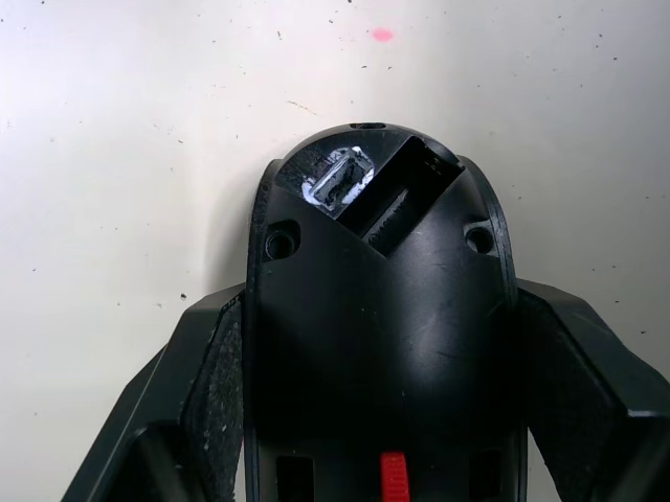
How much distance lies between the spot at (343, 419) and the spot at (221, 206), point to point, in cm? 6.6 centimetres
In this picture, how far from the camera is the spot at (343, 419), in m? 0.075 metres
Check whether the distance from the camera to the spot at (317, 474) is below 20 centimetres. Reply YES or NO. YES
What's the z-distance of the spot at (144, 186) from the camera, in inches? 4.6 inches
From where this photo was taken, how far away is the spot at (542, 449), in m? 0.076 metres
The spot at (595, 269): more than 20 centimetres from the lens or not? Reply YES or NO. NO
